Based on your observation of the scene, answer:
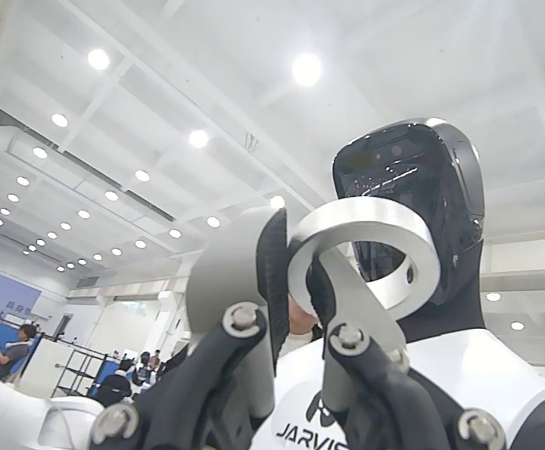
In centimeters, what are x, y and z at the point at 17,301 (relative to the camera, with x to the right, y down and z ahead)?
(-442.1, 132.5, 629.7)

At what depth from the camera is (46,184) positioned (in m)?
6.655

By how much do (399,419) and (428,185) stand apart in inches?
14.24

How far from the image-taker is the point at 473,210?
15.51 inches

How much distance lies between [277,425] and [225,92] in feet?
13.158

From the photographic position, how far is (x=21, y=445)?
0.474 m

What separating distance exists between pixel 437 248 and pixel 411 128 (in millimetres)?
134

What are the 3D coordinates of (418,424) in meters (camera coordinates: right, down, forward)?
(0.028, 0.039, 0.066)

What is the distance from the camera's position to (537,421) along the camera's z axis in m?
0.246

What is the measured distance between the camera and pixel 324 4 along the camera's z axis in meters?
2.975

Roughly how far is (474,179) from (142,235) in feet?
23.662

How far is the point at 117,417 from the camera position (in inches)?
2.83

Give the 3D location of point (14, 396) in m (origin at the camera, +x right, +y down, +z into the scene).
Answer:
(-0.361, 0.238, 0.495)

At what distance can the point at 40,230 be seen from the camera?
7093mm

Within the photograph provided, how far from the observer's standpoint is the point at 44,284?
269.70 inches

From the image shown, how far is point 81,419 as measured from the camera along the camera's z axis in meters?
0.533
